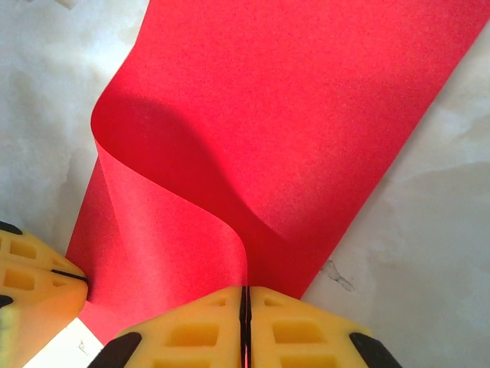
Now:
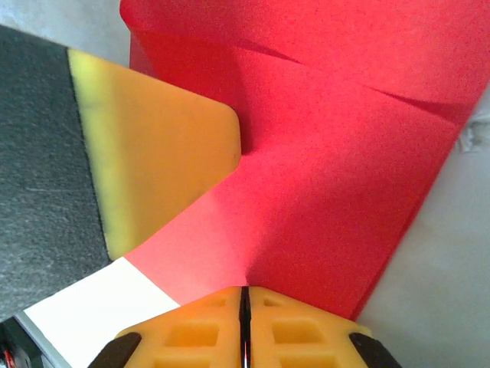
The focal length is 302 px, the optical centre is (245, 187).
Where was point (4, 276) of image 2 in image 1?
out of view
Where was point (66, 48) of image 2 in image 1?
moved
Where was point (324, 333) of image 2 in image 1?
on the gripper
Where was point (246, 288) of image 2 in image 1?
on the gripper
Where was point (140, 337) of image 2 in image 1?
on the gripper
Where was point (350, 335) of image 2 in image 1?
on the gripper
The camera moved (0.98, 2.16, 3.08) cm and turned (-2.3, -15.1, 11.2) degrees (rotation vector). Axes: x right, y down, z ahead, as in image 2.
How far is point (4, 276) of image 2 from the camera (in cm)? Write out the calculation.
Match in image 1: out of view, so can't triangulate
Depth ≈ 4.9 cm
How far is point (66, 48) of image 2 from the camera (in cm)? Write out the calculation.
Match in image 1: it moved, so can't triangulate
Depth ≈ 4.5 cm
